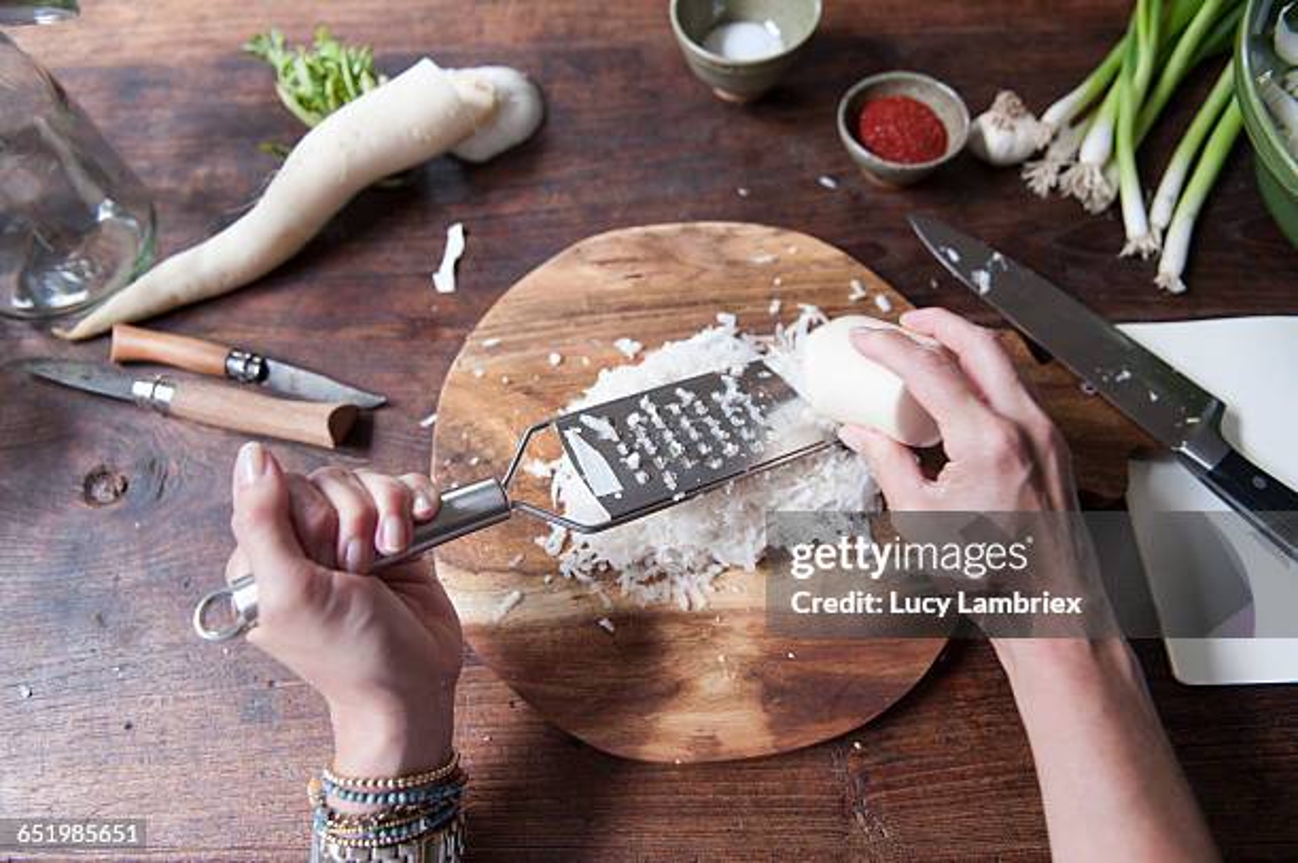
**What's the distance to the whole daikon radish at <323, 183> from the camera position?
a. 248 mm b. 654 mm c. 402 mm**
b. 654 mm

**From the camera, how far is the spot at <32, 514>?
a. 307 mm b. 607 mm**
b. 607 mm

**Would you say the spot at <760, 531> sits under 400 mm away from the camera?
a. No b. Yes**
a. No

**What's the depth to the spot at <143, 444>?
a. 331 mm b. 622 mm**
b. 622 mm

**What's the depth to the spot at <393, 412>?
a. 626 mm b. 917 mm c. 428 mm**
a. 626 mm

